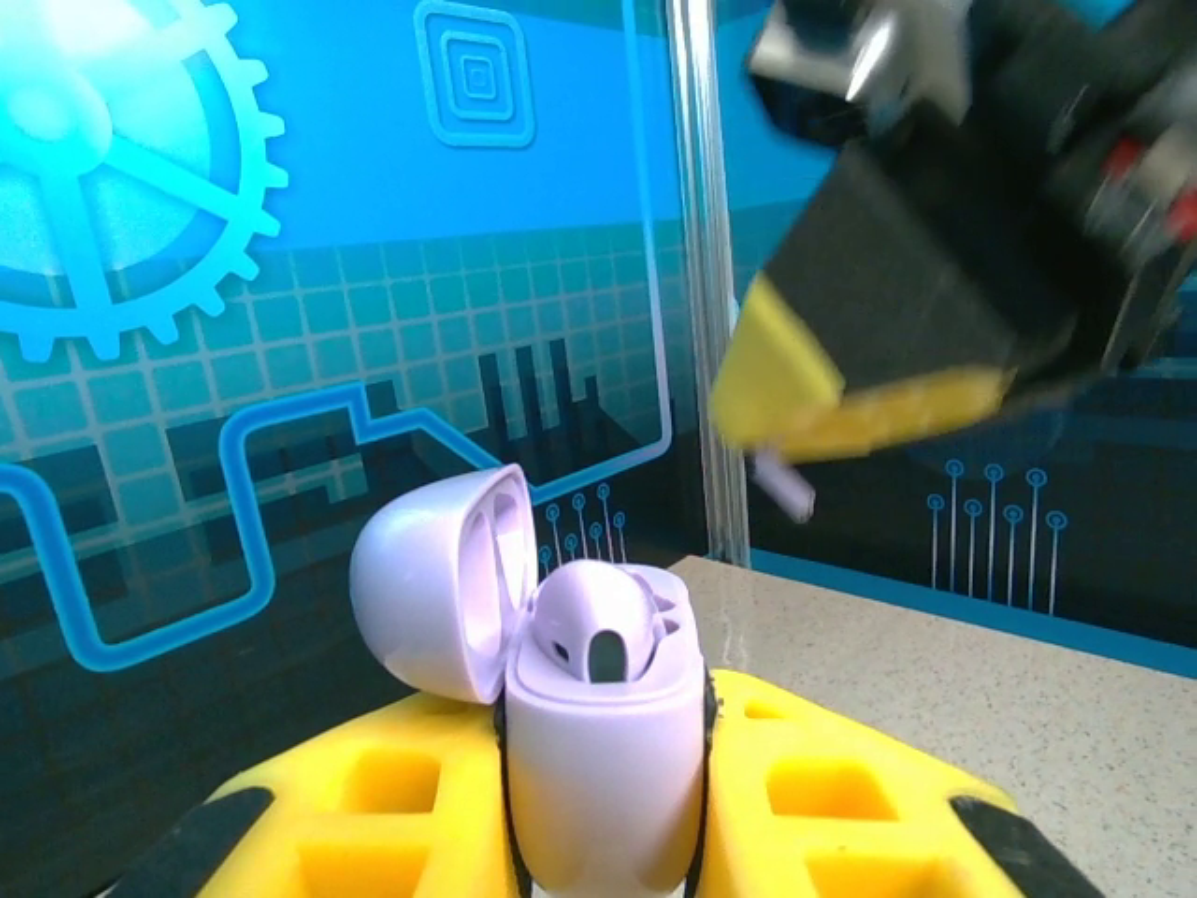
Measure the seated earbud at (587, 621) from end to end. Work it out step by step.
Actual size ≈ 1.3 cm
Opposite edges: (532, 621), (655, 621)
Size in pixels = 655 - 532 = 123 px
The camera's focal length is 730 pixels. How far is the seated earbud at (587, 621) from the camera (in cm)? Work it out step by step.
Distance from the camera = focal length · actual size / size in pixels = 730 · 1.3 / 123 = 7.7 cm
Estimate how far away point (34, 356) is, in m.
0.438
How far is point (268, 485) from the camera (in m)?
0.543
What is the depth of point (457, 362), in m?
0.649
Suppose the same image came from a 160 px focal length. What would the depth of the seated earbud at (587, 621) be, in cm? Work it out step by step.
Distance from the camera = focal length · actual size / size in pixels = 160 · 1.3 / 123 = 1.7 cm
